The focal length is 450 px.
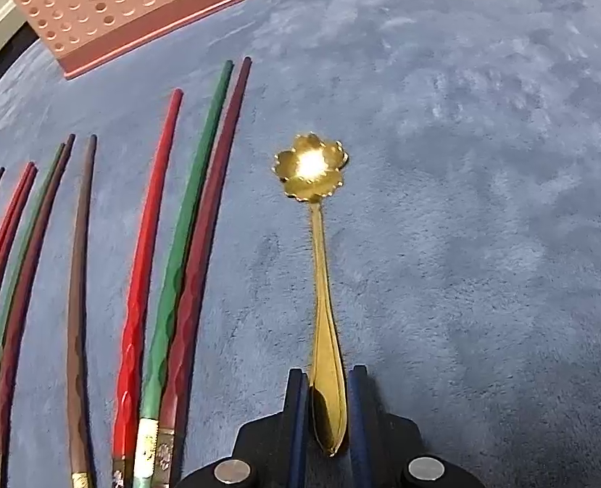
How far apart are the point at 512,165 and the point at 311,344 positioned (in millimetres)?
96

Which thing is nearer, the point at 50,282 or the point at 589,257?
the point at 589,257

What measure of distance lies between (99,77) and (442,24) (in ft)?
0.852

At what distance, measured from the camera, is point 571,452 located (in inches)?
3.71

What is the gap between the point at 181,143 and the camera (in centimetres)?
22.0

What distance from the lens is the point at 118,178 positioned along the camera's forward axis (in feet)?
0.728

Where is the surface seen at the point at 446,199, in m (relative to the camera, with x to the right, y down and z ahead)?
(0.051, -0.016, 0.151)

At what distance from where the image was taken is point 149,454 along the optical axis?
12.8 centimetres

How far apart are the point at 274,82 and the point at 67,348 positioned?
0.162m

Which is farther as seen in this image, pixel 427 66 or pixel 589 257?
pixel 427 66

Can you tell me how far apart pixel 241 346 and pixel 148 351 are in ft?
0.128

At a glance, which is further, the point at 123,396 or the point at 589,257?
the point at 123,396

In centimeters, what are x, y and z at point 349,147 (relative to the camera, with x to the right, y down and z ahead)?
(1.9, -3.9, 17.9)

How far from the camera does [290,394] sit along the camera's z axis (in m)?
0.109

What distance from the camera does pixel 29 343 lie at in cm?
18.0

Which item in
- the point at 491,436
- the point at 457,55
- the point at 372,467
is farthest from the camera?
the point at 457,55

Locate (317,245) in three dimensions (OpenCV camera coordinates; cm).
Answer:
(0.6, 0.0, 15.8)

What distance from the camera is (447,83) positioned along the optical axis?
0.184m

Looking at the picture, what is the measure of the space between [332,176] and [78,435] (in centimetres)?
13.7

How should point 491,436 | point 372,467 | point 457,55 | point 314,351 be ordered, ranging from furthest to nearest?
point 457,55, point 314,351, point 491,436, point 372,467

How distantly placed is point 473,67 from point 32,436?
253 mm

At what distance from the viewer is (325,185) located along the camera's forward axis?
17.0cm

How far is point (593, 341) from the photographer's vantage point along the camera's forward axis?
10.8 cm
